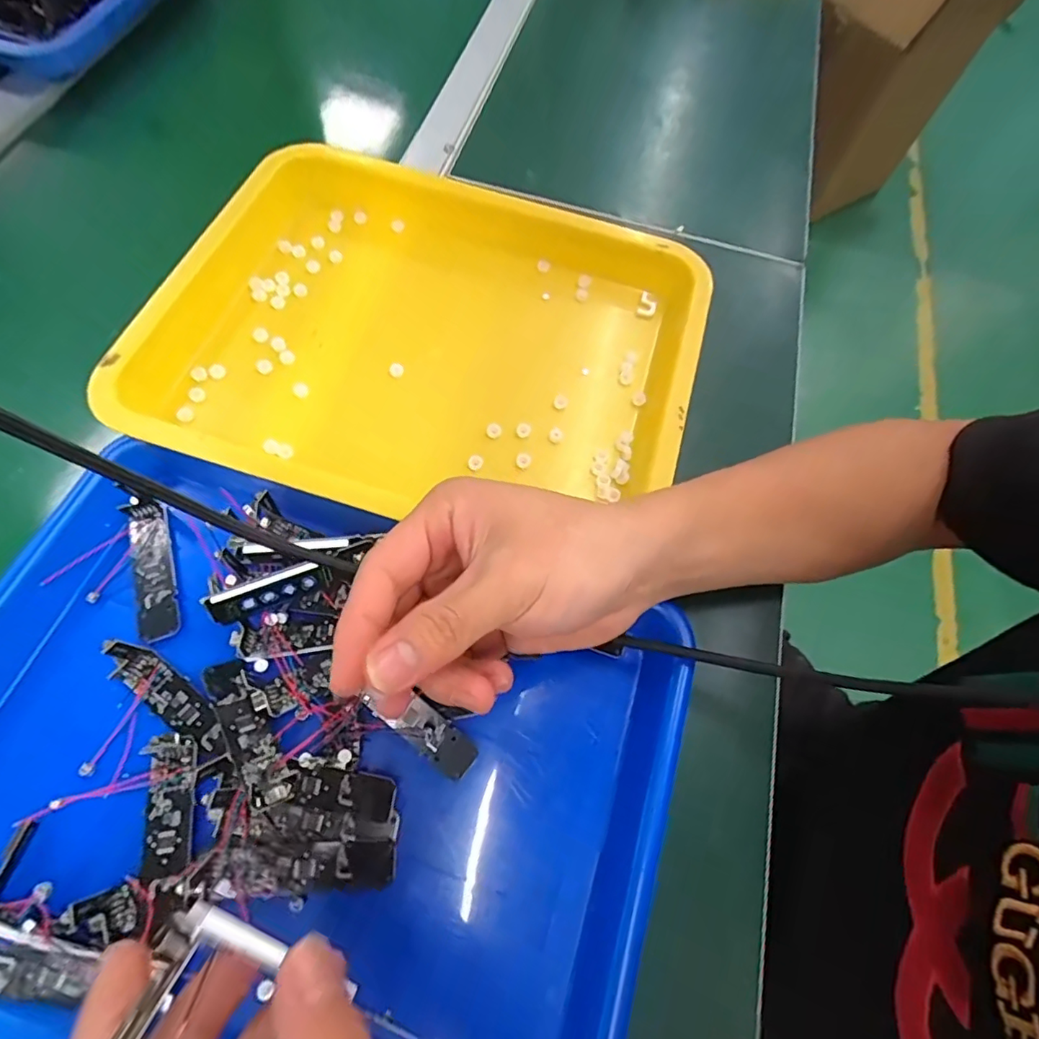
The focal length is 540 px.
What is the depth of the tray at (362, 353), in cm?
35.2
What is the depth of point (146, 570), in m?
0.28
